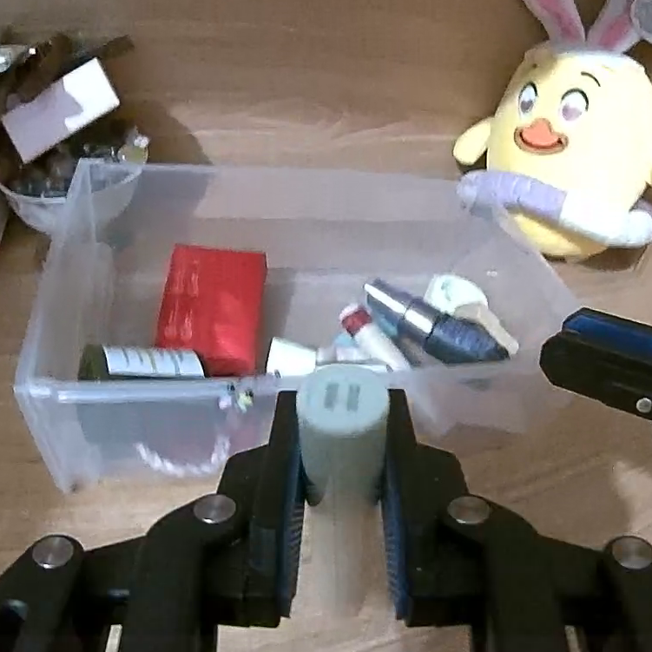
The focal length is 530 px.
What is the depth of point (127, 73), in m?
0.350
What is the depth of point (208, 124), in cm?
39.9
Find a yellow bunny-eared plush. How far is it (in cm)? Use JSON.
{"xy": [578, 121], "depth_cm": 35.6}
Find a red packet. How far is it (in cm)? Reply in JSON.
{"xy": [212, 297], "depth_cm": 28.4}
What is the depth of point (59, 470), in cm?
19.0
